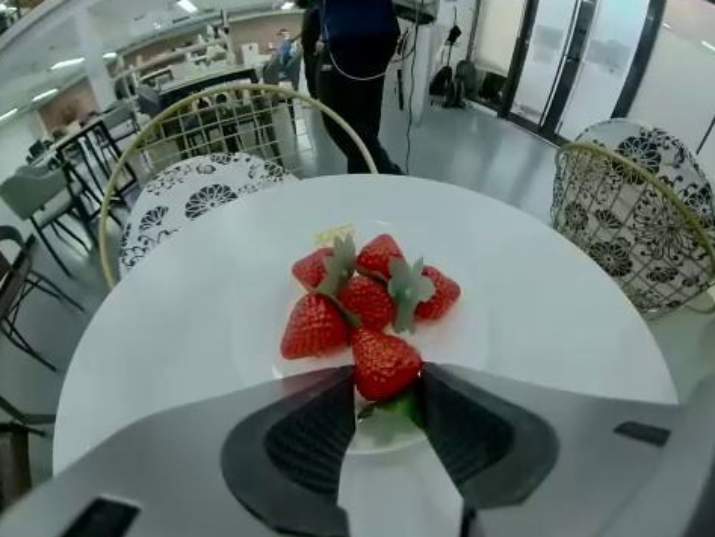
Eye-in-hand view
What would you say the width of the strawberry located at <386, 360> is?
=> 3.3cm
